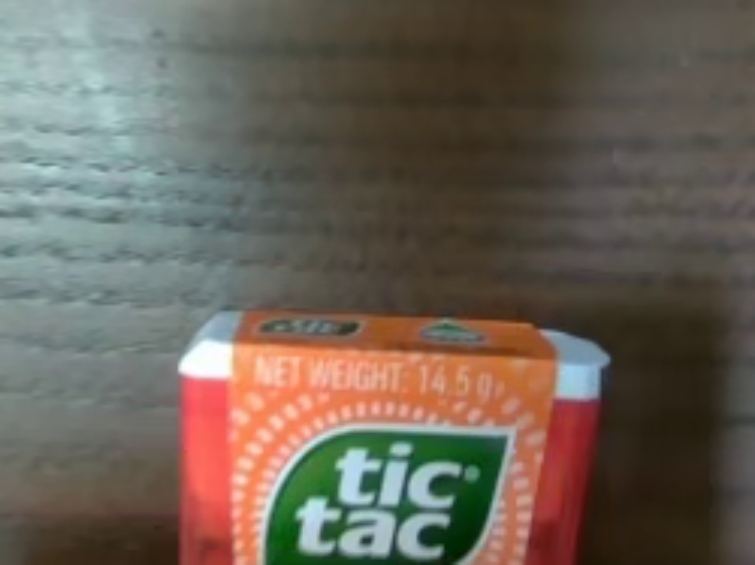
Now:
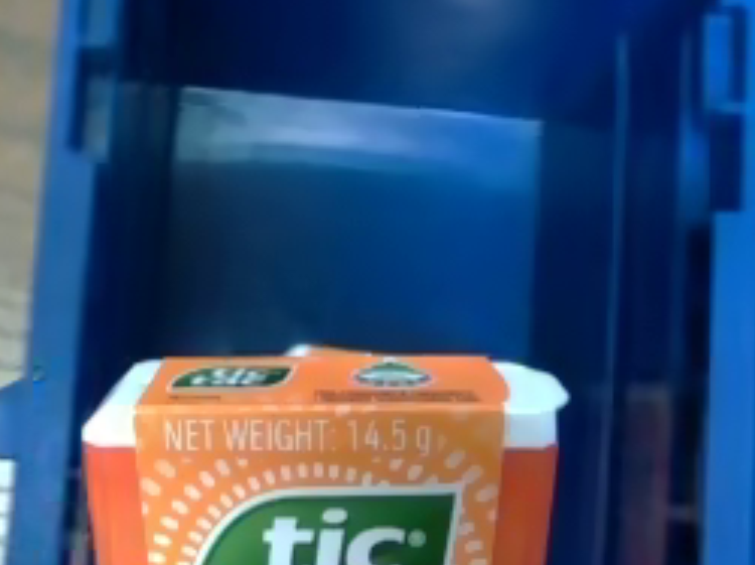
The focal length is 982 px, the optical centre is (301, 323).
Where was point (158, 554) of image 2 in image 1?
moved
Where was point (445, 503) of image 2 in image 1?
moved
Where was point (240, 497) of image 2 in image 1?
moved
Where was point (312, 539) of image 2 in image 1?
moved
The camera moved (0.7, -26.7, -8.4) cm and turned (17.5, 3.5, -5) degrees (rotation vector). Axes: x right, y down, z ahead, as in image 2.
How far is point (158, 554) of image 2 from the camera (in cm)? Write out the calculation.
Match in image 1: it moved, so can't triangulate
Depth ≈ 7.5 cm
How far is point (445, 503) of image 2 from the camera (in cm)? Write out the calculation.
Match in image 1: it moved, so can't triangulate
Depth ≈ 7.3 cm
